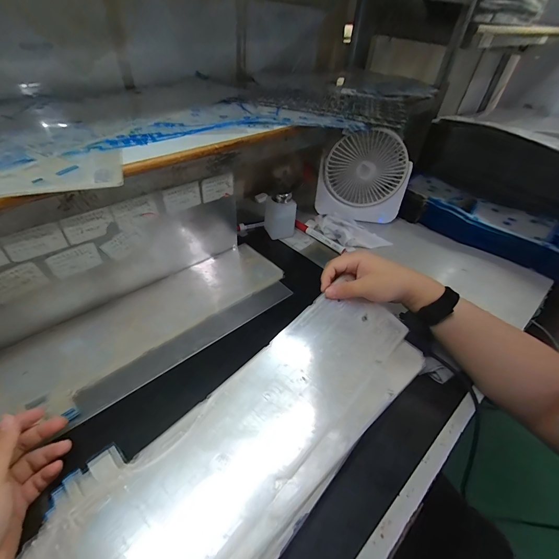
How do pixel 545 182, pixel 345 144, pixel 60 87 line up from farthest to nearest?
pixel 545 182
pixel 345 144
pixel 60 87

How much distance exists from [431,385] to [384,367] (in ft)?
0.279

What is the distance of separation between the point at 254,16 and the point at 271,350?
0.643 metres

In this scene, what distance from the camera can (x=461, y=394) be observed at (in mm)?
403

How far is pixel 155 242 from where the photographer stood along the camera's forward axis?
0.479 meters

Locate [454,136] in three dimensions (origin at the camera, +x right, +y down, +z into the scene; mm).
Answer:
(424, -348, 722)

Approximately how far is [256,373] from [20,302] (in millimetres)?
330

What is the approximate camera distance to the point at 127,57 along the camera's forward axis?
1.599 ft

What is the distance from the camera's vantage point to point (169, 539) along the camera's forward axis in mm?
255

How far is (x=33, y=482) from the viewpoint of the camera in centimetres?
29.1

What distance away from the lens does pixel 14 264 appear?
0.366 metres

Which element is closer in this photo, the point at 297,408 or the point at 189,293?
the point at 297,408

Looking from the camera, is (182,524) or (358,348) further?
(358,348)

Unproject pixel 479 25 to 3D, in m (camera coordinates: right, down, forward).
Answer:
(0.439, -0.557, 0.652)

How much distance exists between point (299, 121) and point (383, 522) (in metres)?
0.483

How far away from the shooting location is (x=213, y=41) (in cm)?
55.7

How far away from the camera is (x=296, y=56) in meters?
0.674

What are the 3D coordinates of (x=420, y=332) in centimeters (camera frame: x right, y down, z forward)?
(20.3, 7.5, 42.7)

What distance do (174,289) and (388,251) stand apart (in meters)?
0.452

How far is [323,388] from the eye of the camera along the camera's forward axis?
0.363 meters

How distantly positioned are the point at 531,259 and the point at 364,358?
486mm

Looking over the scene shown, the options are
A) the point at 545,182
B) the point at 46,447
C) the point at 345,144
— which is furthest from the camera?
the point at 545,182

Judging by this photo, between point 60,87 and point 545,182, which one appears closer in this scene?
point 60,87
